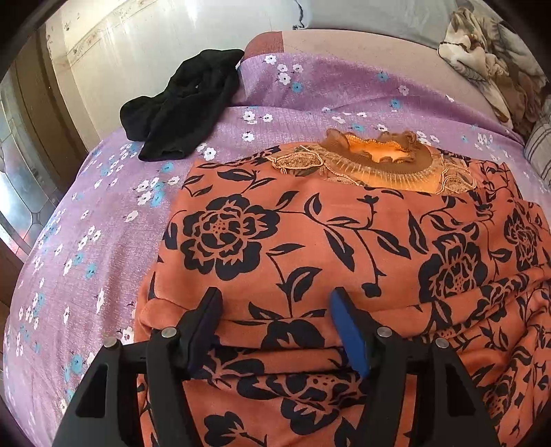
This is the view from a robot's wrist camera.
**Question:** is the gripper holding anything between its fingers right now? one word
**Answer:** No

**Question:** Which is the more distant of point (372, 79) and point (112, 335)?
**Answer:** Point (372, 79)

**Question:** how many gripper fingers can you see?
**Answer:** Two fingers

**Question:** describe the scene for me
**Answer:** A orange garment with a black floral print is laid out in front of two black gripper fingers, on a purple cloth with small white and blue flowers. A crumpled black piece of clothing lies behind it on the left, and more fabric in beige tones is at the upper right. Part of a brown frame with a patterned pane shows along the left edge.

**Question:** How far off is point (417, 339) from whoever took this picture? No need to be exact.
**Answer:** 0.08 meters

